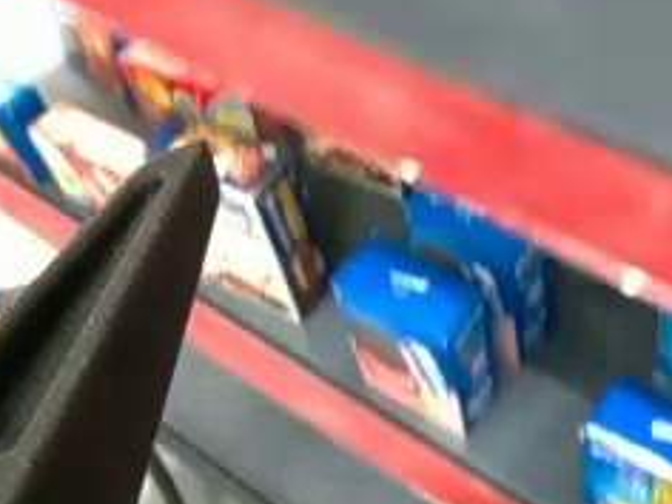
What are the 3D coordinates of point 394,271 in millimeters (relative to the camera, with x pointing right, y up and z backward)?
(34, -11, -533)

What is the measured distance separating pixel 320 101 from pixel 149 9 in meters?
0.10

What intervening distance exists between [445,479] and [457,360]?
3.54 inches

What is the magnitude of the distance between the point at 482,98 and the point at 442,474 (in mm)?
319

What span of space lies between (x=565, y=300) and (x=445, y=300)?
0.12 metres

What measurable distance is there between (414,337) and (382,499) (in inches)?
8.72

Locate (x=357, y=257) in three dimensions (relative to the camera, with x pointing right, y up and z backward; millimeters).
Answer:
(14, -3, -546)

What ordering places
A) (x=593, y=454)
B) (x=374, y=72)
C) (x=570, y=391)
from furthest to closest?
(x=570, y=391) > (x=593, y=454) > (x=374, y=72)

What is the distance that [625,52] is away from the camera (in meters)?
0.29

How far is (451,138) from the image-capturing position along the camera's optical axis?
0.31m

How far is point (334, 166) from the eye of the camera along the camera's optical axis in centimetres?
68.6

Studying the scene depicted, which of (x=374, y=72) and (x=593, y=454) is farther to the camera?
(x=593, y=454)

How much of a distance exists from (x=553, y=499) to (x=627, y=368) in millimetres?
94

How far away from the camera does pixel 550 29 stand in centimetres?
30.6

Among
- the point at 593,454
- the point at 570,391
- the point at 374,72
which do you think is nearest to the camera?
the point at 374,72

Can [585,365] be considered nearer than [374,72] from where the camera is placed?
No

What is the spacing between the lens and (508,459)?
548 mm

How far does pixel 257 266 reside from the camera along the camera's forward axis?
613 mm

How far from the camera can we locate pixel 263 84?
35.7 cm

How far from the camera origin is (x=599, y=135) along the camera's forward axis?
281mm

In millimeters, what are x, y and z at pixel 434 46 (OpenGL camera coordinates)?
(34, 70, -313)

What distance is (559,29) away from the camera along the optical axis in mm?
305
